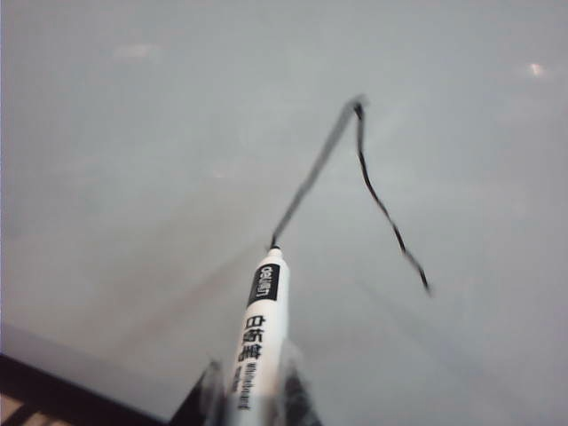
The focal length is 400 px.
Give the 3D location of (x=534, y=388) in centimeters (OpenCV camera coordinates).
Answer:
(14.8, 10.6, 24.3)

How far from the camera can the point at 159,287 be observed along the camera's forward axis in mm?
290

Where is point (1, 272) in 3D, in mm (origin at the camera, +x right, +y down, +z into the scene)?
(-225, 48, 316)

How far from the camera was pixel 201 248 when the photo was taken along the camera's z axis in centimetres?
28.4

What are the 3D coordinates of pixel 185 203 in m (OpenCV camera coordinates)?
(-0.074, -0.006, 0.290)

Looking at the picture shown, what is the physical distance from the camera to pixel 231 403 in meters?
0.08

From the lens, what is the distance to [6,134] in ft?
1.06

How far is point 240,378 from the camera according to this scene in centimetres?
8.6

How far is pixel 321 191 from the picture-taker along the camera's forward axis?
10.83 inches

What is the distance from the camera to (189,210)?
28.8 centimetres

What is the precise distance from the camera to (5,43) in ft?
1.08

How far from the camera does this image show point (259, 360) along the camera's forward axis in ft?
0.30
